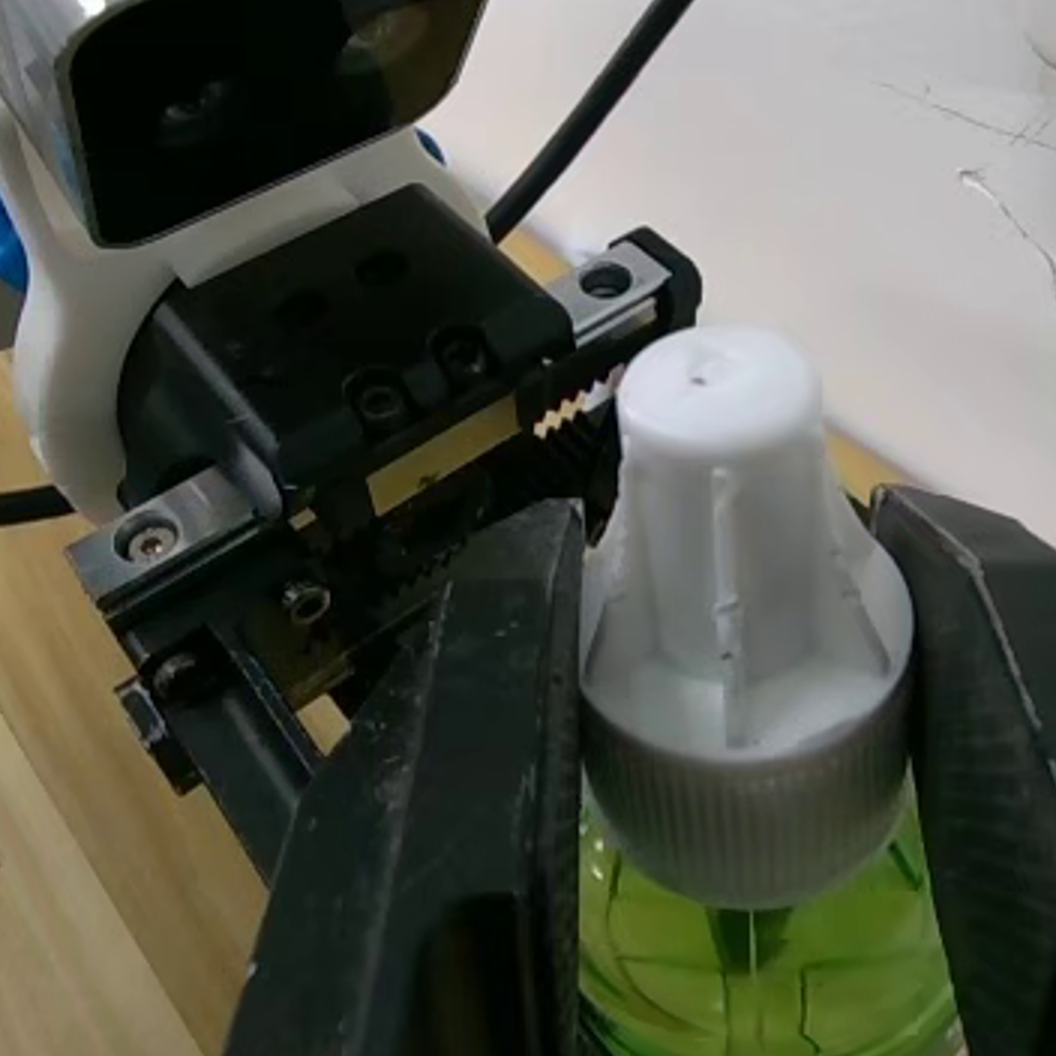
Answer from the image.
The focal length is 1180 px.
* **object width the white cap (cm):** 2.3
* **the white cap max extent (cm):** 4.3
* **the white cap observed depth (cm):** 8.0
* **camera range to the bottle at 739,718 (cm):** 8.1
